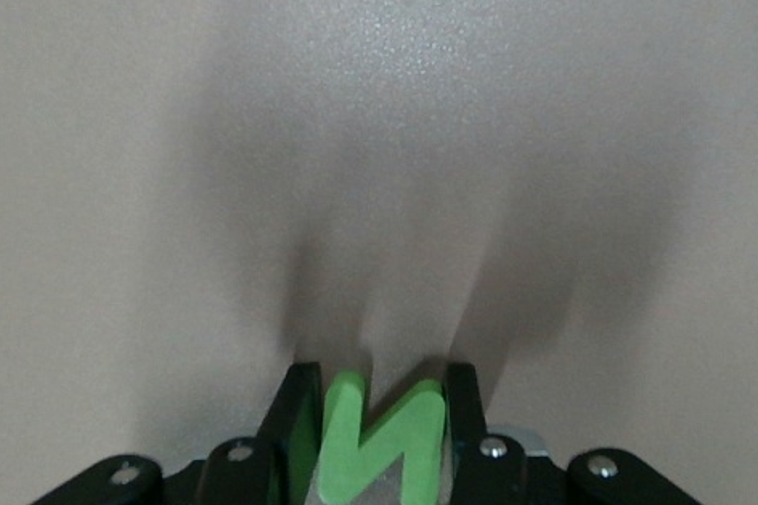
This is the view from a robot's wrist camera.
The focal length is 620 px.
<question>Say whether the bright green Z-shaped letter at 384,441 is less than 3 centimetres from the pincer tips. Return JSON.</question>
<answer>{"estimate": true}</answer>
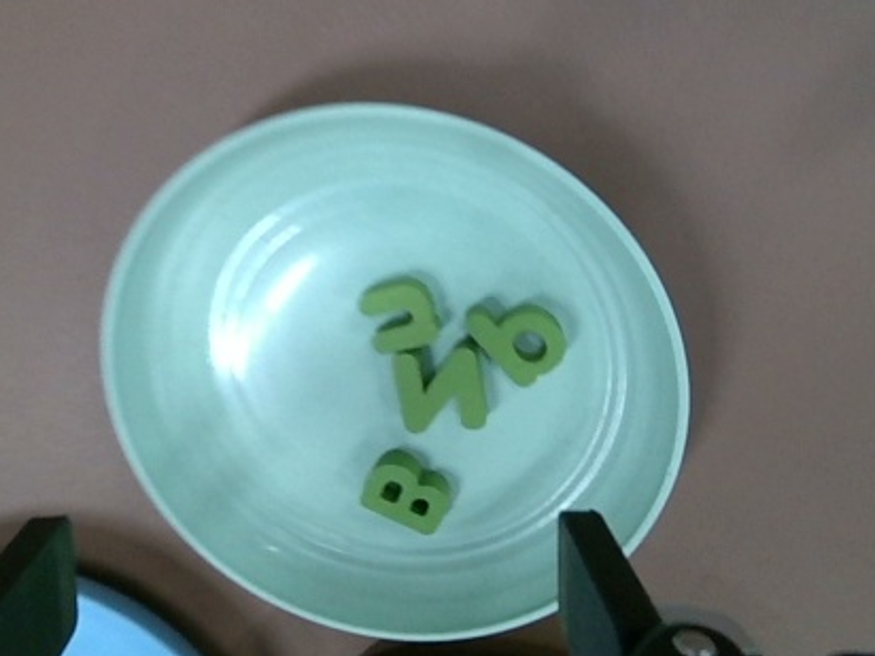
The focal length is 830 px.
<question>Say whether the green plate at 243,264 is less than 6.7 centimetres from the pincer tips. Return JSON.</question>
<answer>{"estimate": false}</answer>
